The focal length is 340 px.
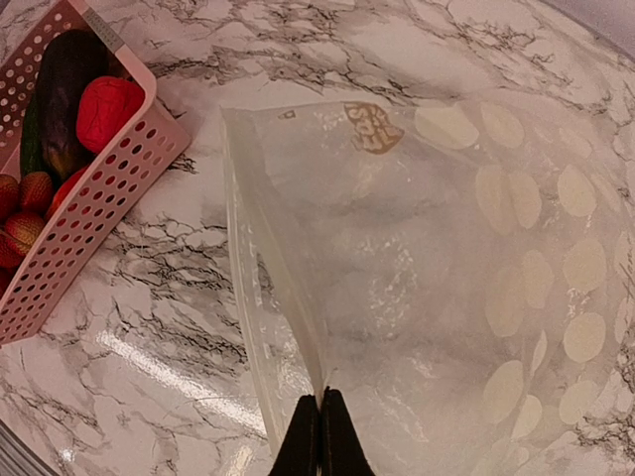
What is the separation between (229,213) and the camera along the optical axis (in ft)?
0.842

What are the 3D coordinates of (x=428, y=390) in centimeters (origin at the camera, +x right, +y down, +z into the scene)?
(9.0, 11.7, 23.1)

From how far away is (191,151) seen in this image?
0.268 m

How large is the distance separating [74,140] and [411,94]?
11.27 inches

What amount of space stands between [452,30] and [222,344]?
1.112 feet

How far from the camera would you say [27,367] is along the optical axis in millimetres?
267

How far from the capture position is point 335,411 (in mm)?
79

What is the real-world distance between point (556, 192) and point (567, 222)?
0.027 metres

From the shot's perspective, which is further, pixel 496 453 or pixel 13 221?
pixel 496 453

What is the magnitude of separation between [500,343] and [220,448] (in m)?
0.244

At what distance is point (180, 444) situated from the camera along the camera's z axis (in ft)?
0.808

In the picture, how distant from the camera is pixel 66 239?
0.707 ft

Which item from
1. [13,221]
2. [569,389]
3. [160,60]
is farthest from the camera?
[160,60]

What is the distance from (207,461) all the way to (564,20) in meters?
0.565

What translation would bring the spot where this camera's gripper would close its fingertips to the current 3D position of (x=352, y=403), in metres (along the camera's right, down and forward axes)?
(0.031, 0.071, 0.135)

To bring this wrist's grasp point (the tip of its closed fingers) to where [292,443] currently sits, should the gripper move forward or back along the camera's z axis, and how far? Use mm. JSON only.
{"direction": "back", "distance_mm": 26}

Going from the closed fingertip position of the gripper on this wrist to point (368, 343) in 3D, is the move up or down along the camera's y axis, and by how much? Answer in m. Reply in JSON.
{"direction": "down", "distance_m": 0.025}

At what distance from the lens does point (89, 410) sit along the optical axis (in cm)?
25.6

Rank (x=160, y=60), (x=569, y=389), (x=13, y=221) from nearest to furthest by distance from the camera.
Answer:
(x=13, y=221)
(x=569, y=389)
(x=160, y=60)

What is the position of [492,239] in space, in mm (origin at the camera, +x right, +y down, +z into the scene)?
(141, 3, 238)

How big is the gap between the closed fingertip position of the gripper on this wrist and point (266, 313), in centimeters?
15.6

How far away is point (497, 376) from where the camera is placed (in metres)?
0.229

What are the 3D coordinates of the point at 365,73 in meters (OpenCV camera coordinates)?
(0.047, -0.134, 0.261)

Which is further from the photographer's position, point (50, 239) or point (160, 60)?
point (160, 60)

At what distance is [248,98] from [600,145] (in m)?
0.331

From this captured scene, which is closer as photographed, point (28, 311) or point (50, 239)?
point (50, 239)

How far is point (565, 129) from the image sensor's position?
0.241m
